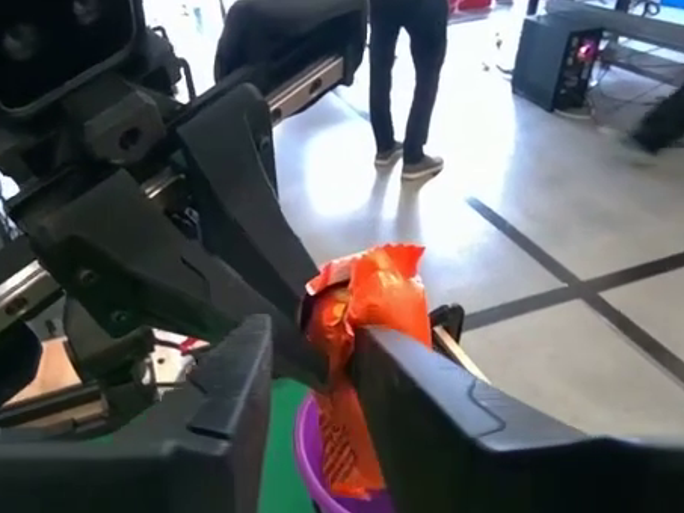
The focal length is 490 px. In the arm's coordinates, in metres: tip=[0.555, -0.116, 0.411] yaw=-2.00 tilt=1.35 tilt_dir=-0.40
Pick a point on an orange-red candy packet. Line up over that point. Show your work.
Orange-red candy packet: pixel (366, 299)
Spot straight below the gripper: (329, 369)
Error right in the image ~ 0.009 m
Error up in the image ~ 0.002 m
Image right, in the arm's axes = (cos(yaw), sin(yaw)) = (cos(-2.00), sin(-2.00)) = (-0.416, -0.909)
Image up, in the arm's axes = (-sin(yaw), cos(yaw)) = (0.909, -0.416)
Move = error right * image right + error up * image up = 0.009 * (-0.416, -0.909) + 0.002 * (0.909, -0.416) = (-0.002, -0.009) m
New position = tip + move = (0.555, -0.116) + (-0.002, -0.009) = (0.553, -0.125) m
Length of the move = sqrt((-0.002)**2 + (-0.009)**2) = 0.009 m
Already lined up (within 0.02 m)? 0.009 < 0.02, so yes
